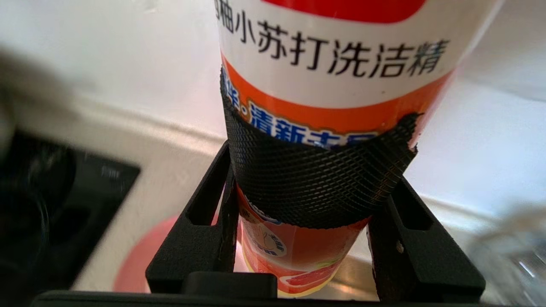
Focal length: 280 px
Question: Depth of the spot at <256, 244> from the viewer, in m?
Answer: 0.112 meters.

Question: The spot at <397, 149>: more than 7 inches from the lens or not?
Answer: Nope.

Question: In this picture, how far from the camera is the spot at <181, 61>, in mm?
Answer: 329 millimeters.

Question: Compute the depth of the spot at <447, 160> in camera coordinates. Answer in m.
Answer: 0.333 meters.

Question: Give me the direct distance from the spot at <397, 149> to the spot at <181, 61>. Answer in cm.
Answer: 31.6 centimeters.

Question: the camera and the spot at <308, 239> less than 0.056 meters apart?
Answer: Nope.

